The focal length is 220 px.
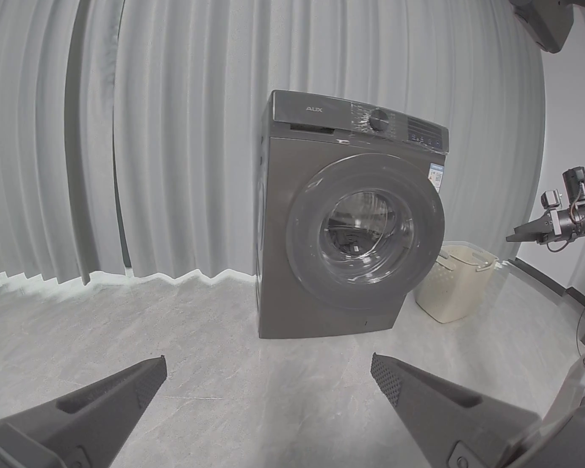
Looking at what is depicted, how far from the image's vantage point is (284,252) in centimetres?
67.5

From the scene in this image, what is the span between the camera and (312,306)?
2.524 ft

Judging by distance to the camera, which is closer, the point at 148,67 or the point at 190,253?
the point at 148,67

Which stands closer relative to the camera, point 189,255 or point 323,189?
point 323,189

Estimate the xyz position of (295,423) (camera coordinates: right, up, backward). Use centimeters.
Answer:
(2.4, -54.3, -50.5)

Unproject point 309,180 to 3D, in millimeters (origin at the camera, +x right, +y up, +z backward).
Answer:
(49, 147, -604)

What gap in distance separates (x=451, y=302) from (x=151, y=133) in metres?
1.649

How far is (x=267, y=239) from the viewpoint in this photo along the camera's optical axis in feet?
2.133

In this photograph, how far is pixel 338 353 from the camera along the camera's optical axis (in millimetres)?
782

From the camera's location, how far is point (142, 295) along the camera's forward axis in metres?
0.943

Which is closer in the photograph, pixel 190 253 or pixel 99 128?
pixel 99 128

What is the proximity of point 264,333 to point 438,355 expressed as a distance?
75.6 cm

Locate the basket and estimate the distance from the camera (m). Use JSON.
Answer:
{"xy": [458, 280], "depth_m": 0.894}

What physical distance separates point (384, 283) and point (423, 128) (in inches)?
21.55

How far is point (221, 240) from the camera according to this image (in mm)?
1158

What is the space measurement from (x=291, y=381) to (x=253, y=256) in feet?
2.249

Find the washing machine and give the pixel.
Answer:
[350,230]

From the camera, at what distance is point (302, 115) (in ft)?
1.759

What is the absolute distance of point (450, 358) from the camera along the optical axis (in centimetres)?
76.6
